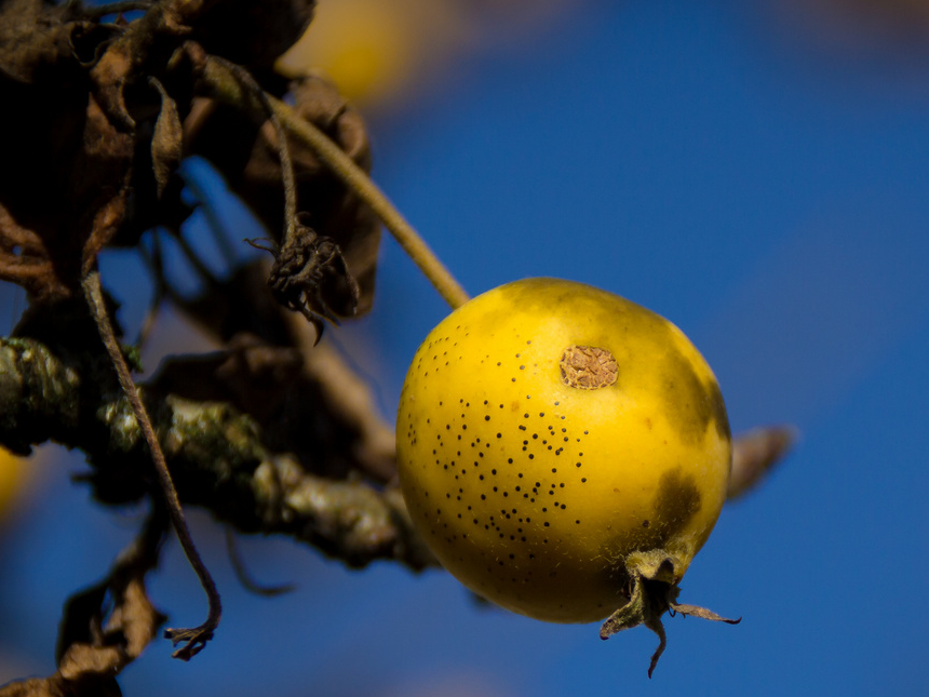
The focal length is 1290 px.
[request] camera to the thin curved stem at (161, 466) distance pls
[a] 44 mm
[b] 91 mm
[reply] [b] 91 mm
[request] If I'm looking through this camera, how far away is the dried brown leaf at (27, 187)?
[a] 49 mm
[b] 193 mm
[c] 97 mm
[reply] [c] 97 mm
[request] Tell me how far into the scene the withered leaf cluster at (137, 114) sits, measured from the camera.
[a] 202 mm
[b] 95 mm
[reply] [b] 95 mm
